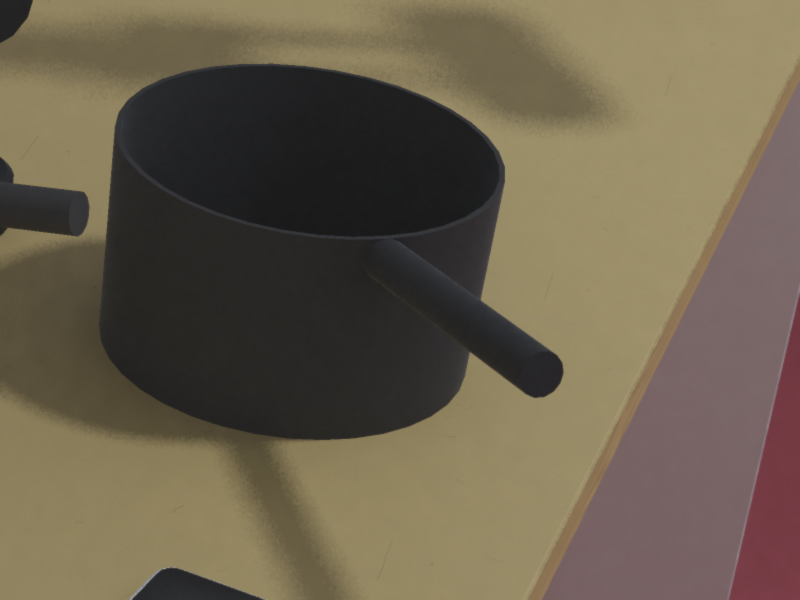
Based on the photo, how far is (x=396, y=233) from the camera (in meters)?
1.669

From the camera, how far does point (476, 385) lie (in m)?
1.603

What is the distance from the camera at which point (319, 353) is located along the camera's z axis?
1.505 m

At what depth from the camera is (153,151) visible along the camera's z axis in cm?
161.8

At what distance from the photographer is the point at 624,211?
5.943 feet

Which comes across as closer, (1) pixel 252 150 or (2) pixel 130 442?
(2) pixel 130 442

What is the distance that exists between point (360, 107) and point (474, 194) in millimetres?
87

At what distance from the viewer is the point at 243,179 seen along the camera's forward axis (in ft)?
5.472

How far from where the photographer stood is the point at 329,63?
6.364ft

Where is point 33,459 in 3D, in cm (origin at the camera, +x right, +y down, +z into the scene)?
(-17.6, 7.7, 147.8)

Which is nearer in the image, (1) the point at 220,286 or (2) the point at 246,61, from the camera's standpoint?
(1) the point at 220,286

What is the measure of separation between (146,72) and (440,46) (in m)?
0.209

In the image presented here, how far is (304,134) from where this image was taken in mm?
1662

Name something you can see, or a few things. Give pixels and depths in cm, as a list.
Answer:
- pot (299, 296): 148.8 cm

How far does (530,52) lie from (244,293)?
55.7 cm

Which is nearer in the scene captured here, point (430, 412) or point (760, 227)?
point (430, 412)

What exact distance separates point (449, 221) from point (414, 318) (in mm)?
131

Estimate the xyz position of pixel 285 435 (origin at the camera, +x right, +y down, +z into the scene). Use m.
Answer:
(-0.057, 0.067, 1.527)
